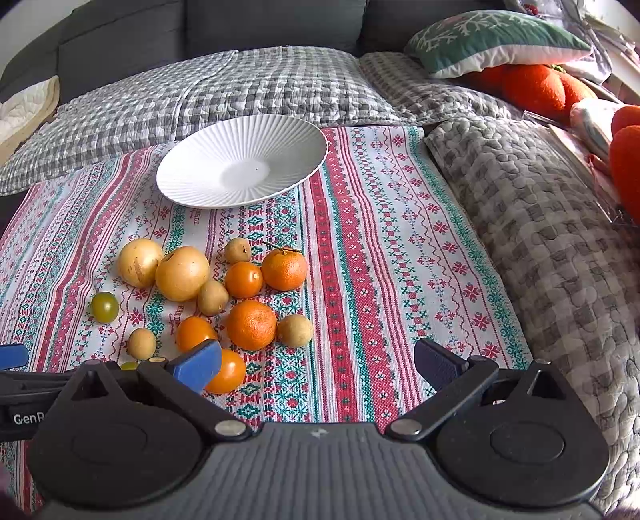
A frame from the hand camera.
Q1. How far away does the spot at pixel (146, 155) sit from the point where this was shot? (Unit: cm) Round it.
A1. 39 cm

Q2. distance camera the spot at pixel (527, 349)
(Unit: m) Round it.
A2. 0.20 m

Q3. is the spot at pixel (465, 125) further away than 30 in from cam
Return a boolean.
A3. false

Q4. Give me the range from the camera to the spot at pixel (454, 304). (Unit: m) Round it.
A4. 0.24 m

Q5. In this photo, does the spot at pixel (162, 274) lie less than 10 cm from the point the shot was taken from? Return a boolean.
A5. false

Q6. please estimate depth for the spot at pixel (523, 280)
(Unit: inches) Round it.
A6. 9 in

